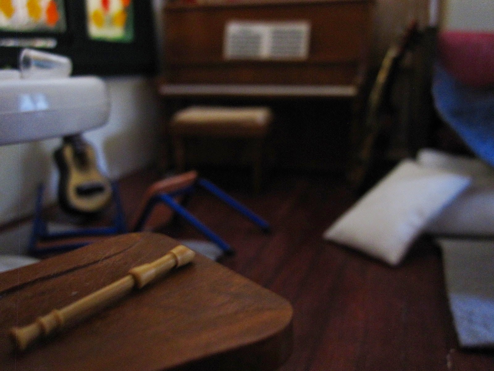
How long would the upholstered bench cushion at (222, 121) be if I held it up to a ruler? A rough figure will do.
55 mm.
What is the depth value of the white pillow at (396, 210)? A rough figure will do.
287 mm.
